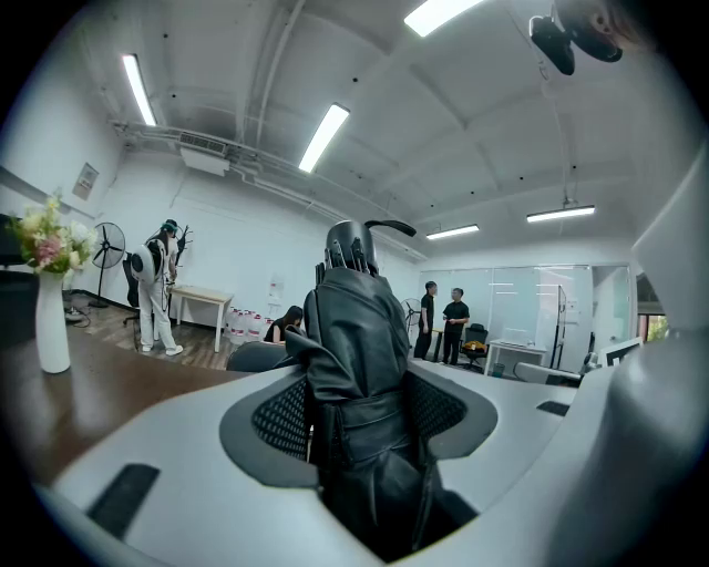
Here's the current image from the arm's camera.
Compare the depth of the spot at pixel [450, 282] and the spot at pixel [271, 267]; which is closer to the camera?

The spot at pixel [271, 267]

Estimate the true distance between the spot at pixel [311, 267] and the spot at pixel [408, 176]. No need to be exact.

2.5 m

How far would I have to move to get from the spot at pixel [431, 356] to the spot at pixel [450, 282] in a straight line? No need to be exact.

1.9 m

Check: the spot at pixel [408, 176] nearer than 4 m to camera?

Yes

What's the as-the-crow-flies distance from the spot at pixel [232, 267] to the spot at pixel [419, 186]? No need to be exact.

3.9 m

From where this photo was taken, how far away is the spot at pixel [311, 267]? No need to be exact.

3.3 m

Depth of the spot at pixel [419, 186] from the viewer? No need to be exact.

3.1 m

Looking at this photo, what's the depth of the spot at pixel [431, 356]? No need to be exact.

3.4 m

